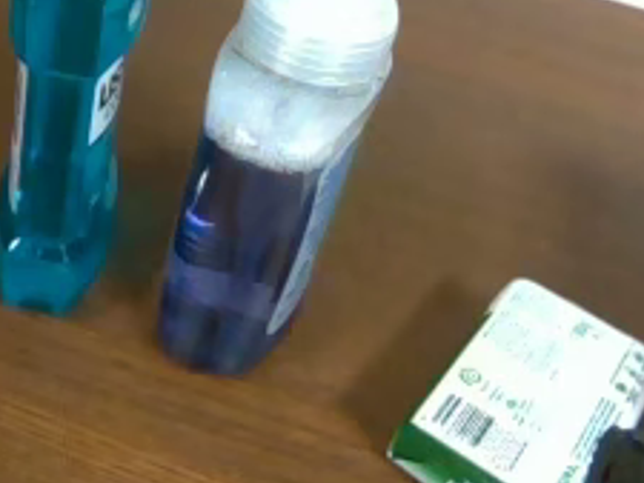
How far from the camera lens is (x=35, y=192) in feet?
0.882

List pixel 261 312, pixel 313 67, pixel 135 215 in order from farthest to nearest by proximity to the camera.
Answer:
1. pixel 135 215
2. pixel 261 312
3. pixel 313 67

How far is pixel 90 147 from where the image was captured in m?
0.263

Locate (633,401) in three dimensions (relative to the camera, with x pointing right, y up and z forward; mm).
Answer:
(93, -48, 312)

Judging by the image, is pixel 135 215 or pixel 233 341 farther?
pixel 135 215

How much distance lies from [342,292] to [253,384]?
58mm

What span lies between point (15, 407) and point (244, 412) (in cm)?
7.2

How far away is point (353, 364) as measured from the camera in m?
0.328

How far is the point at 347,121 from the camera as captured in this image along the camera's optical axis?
253 mm

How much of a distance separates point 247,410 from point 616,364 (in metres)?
0.119

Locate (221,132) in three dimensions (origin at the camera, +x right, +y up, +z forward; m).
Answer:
(-0.028, 0.030, 0.250)

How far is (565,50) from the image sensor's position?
540mm

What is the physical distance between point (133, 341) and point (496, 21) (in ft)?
1.076

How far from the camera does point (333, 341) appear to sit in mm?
332

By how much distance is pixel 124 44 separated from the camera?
0.811ft

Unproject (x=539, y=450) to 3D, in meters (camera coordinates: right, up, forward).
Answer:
(0.060, -0.060, 0.289)

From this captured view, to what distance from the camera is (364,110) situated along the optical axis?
0.256 m

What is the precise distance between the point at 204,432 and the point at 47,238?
0.077 m

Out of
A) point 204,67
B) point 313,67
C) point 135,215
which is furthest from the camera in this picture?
point 204,67

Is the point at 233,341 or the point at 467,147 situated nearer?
the point at 233,341

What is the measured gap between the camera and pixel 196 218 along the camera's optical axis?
10.67 inches

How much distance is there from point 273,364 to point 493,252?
0.385 ft
